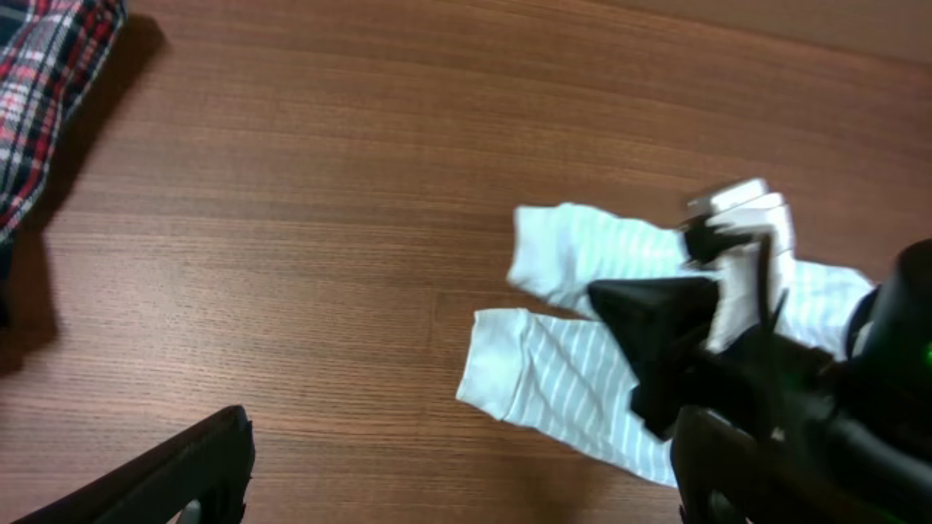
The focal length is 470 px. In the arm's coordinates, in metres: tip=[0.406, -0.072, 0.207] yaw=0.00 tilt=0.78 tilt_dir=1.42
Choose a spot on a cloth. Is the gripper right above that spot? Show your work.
Cloth: at (548, 377)
Going straight down, the gripper lands at: (414, 419)
Offset right in the picture ≈ 0.089 m
Offset up in the picture ≈ 0.028 m
Picture right, in the arm's axes = (cos(yaw), sin(yaw)) = (cos(0.00), sin(0.00)) = (1.000, 0.000)
Picture up, in the arm's axes = (-sin(yaw), cos(yaw)) = (0.000, 1.000)
Move = offset right × picture right + offset up × picture up = 0.089 × (1.000, 0.000) + 0.028 × (0.000, 1.000) = (0.089, 0.028) m
Goal = tip + move = (0.406, -0.072) + (0.089, 0.028) = (0.495, -0.044) m
Length of the move = √(0.089² + 0.028²) = 0.093 m
Lined up (within 0.02 m)? 0.093 ≥ 0.02, so no
